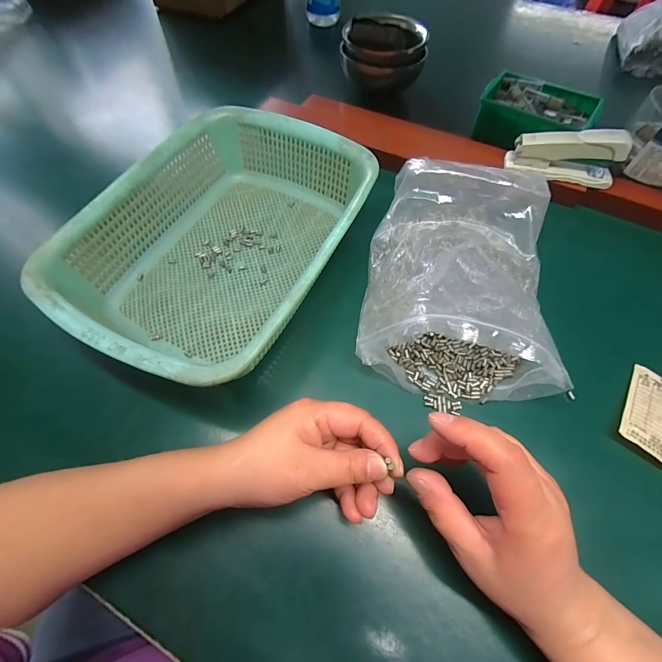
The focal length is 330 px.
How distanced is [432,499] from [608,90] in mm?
820

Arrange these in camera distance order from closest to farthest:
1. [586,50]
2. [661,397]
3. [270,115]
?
[661,397]
[270,115]
[586,50]

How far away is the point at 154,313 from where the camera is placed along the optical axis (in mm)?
327

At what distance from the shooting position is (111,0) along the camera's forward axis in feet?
2.800

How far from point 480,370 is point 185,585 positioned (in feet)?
0.949

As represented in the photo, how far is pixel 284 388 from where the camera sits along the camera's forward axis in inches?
12.33

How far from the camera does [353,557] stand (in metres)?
0.242

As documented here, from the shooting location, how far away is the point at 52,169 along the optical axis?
1.432 m

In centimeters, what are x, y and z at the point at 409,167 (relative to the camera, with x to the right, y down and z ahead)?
(8.3, -17.3, 35.0)

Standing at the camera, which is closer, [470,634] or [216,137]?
[470,634]

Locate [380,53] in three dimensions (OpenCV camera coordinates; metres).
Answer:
(0.070, -0.393, 0.471)

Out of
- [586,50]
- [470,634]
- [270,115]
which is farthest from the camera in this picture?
[586,50]

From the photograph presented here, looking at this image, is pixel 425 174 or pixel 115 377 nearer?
pixel 115 377

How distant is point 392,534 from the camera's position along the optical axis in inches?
9.82

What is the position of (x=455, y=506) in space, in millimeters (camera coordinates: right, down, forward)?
(73, 103, 196)

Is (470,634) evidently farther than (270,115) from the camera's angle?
No

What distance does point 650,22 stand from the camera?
57.4cm

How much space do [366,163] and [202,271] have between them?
20.6 cm

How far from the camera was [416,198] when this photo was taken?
355 millimetres

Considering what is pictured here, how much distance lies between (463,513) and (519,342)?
13.3cm

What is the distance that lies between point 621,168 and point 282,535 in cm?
56.0

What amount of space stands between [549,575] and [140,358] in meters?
0.271

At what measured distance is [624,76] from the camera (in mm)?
591
